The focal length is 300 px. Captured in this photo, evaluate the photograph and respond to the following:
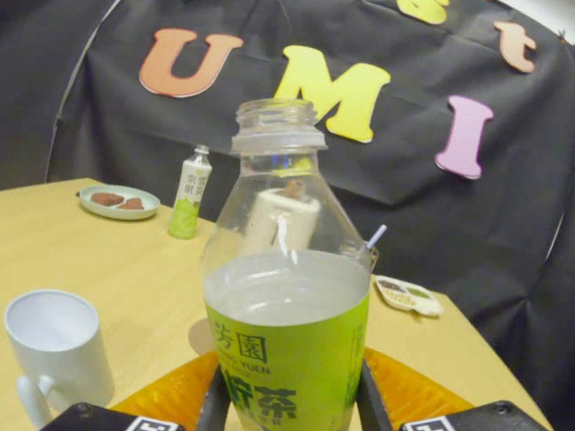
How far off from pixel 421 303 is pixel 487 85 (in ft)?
2.629

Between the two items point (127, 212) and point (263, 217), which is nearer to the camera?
point (263, 217)

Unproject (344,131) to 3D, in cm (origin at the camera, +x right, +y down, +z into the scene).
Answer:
(16.2, -27.8, 81.3)

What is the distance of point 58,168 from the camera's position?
85.2cm

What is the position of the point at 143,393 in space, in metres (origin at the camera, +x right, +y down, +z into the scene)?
(-0.058, 0.080, 0.086)

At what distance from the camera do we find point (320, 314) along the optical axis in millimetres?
89

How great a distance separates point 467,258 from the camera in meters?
0.781

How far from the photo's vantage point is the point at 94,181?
2.799ft

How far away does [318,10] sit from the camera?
740 mm

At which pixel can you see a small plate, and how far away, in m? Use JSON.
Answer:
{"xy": [119, 201], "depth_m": 0.683}

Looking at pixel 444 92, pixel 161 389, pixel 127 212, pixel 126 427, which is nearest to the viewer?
pixel 126 427

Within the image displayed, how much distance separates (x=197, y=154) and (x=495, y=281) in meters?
0.939

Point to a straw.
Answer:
(376, 237)

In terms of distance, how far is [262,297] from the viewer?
3.56 inches

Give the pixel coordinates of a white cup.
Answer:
(57, 346)

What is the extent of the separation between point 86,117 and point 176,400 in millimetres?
1109

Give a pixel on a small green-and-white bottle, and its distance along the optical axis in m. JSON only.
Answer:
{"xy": [190, 194], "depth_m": 0.608}

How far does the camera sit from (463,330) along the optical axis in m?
0.484

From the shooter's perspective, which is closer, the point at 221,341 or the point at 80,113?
the point at 221,341

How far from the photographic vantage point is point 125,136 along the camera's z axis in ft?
2.724

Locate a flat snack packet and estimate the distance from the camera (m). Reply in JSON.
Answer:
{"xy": [409, 295], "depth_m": 0.592}

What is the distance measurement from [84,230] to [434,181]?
0.906 meters

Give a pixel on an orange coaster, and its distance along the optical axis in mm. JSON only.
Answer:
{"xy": [168, 392], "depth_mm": 91}
